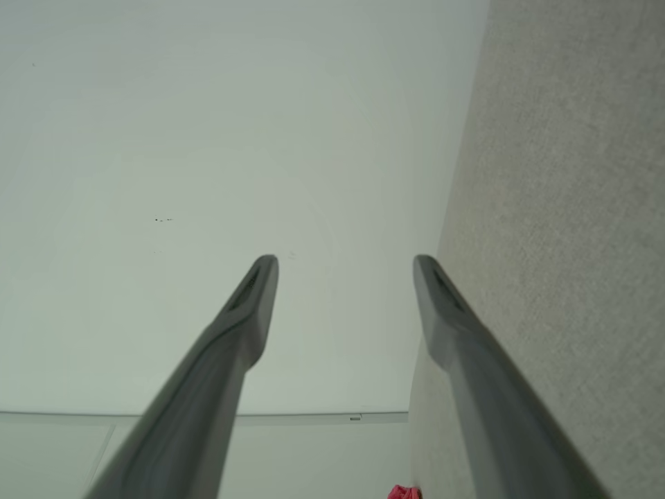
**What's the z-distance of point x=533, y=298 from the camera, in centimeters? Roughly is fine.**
approximately 22 centimeters

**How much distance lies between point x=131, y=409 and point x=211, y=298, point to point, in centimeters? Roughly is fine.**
approximately 65 centimeters

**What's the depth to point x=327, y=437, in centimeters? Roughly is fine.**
approximately 105 centimeters

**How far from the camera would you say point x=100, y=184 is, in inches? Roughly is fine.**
approximately 25 inches

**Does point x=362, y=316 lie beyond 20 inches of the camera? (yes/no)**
yes

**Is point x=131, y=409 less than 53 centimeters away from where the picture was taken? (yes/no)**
no

